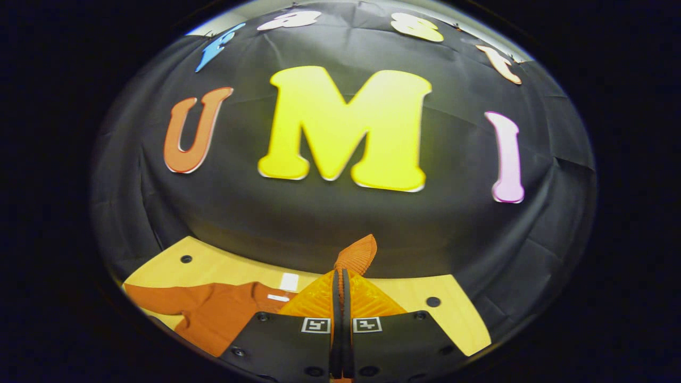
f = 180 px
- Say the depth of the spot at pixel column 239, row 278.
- 41.3 cm
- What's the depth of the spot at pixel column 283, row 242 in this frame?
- 42.7 cm
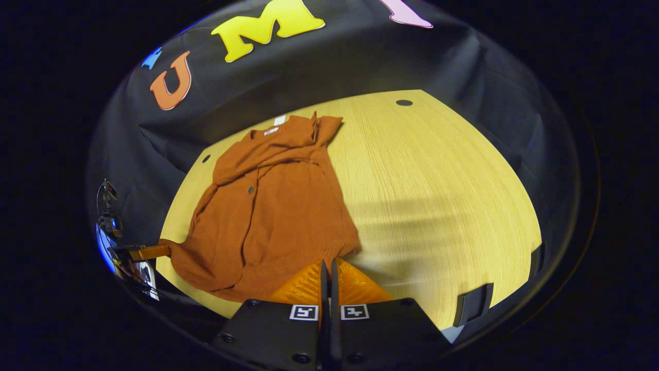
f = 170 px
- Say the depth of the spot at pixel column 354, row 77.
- 44.9 cm
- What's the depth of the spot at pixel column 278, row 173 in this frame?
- 34.7 cm
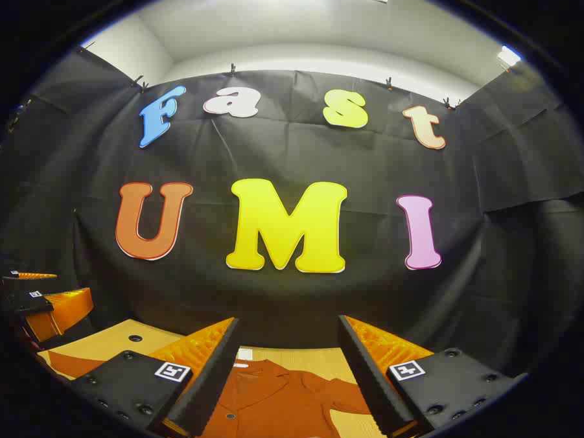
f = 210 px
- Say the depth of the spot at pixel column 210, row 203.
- 61.3 cm
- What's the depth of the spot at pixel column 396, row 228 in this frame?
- 64.4 cm
